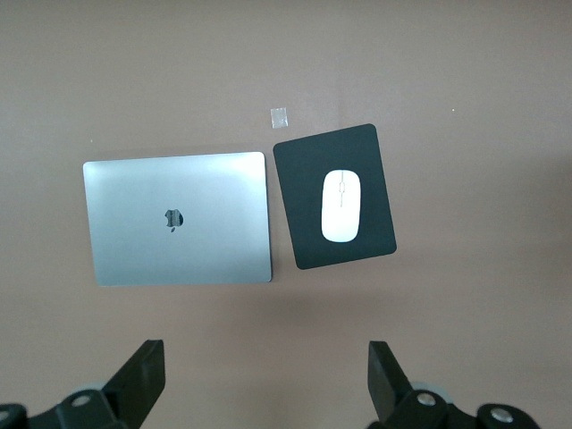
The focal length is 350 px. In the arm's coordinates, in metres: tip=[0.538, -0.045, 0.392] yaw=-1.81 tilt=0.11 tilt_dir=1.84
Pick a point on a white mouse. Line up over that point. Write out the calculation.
White mouse: pixel (342, 188)
Going straight down, the gripper lands at: (305, 222)
Offset right in the image ≈ 0.059 m
Offset up in the image ≈ 0.054 m
Image right, in the arm's axes = (cos(yaw), sin(yaw)) = (cos(-1.81), sin(-1.81)) = (-0.237, -0.972)
Image up, in the arm's axes = (-sin(yaw), cos(yaw)) = (0.972, -0.237)
Move = offset right × image right + offset up × image up = 0.059 × (-0.237, -0.972) + 0.054 × (0.972, -0.237) = (0.039, -0.070) m
New position = tip + move = (0.538, -0.045) + (0.039, -0.070) = (0.577, -0.115) m
Distance to move = √(0.039² + (-0.070)²) = 0.080 m
Lined up before moving (within 0.02 m)? 0.080 ≥ 0.02, so no
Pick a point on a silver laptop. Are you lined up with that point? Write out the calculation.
Silver laptop: pixel (175, 219)
Going straight down, the gripper lands at: (305, 222)
Offset right in the image ≈ -0.211 m
Offset up in the image ≈ 0.009 m
Image right, in the arm's axes = (cos(yaw), sin(yaw)) = (cos(-1.81), sin(-1.81)) = (-0.237, -0.972)
Image up, in the arm's axes = (-sin(yaw), cos(yaw)) = (0.972, -0.237)
Move = offset right × image right + offset up × image up = -0.211 × (-0.237, -0.972) + 0.009 × (0.972, -0.237) = (0.059, 0.203) m
New position = tip + move = (0.538, -0.045) + (0.059, 0.203) = (0.597, 0.158) m
Distance to move = √(0.059² + 0.203²) = 0.211 m
Lined up (within 0.02 m)? 0.211 ≥ 0.02, so no
